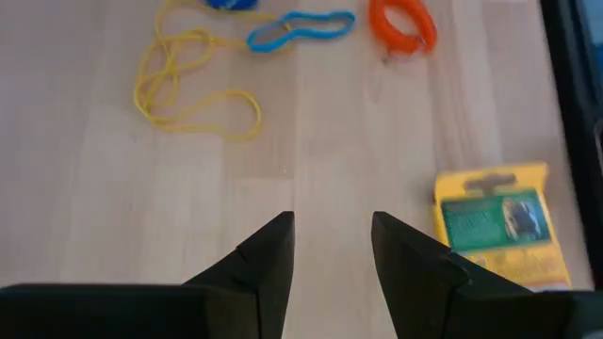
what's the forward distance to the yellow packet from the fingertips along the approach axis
6.5 cm
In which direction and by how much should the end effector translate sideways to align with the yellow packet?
Right by 10.5 cm
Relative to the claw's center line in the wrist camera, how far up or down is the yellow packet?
Down by 3.9 cm
